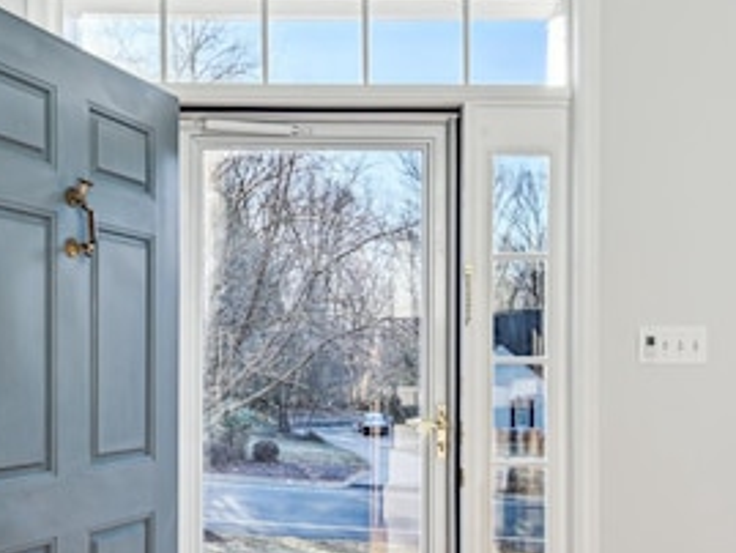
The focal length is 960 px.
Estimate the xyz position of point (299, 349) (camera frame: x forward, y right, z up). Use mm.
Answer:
(3191, -233, -248)

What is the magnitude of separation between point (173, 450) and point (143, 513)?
10.2 inches

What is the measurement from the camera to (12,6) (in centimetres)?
298

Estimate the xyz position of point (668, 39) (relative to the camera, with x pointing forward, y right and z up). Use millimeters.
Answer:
(3134, 922, 716)

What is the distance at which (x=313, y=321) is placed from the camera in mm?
3206

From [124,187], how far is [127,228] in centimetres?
12

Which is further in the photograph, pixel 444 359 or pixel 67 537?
pixel 444 359

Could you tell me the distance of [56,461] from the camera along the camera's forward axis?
93.5 inches

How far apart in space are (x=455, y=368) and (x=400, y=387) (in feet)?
0.66

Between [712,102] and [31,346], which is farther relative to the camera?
[712,102]

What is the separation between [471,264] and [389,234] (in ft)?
1.08

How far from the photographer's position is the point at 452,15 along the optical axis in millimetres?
3194

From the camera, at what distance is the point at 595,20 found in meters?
3.12

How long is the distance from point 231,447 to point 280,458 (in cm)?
17

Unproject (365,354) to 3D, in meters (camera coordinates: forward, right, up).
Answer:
(3.22, -0.01, -0.27)

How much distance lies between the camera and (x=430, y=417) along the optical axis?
319cm

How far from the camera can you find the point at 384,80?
3140 mm

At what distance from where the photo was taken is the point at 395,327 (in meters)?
3.24

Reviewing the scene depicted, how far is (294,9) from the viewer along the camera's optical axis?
10.3 ft

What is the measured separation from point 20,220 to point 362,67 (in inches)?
49.4

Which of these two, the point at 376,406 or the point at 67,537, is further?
the point at 376,406
